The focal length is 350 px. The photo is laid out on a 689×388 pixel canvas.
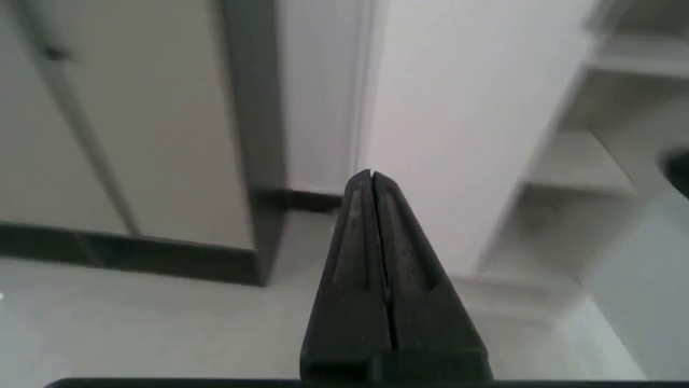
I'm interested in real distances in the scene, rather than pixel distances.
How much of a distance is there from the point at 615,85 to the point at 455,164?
38.2 cm

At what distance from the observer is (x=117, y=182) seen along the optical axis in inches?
22.81

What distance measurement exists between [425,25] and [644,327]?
1.900 ft

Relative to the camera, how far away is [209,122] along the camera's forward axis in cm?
47.9

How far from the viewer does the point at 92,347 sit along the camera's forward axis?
2.190 feet

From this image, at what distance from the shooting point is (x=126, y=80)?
44.4 cm

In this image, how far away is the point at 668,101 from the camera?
52.1cm

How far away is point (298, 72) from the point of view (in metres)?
0.69

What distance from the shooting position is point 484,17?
0.35 meters

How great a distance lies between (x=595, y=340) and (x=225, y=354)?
29.64 inches

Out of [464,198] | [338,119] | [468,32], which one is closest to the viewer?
[468,32]

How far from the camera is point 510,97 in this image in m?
0.41

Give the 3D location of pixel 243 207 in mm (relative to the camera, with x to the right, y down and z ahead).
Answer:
(-168, 14, 595)

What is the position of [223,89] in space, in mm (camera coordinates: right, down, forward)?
(-153, -139, 447)

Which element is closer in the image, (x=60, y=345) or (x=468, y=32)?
(x=468, y=32)

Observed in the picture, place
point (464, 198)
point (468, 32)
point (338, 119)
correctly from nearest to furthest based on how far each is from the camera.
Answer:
point (468, 32), point (464, 198), point (338, 119)

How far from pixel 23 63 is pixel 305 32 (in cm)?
40.6

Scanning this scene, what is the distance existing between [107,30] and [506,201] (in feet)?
1.84

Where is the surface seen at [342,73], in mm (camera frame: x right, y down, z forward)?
(-1, -241, 677)

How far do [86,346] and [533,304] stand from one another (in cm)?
89.6

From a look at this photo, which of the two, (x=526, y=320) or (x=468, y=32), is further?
(x=526, y=320)

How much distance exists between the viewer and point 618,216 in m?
0.58

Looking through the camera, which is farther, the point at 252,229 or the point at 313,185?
the point at 313,185
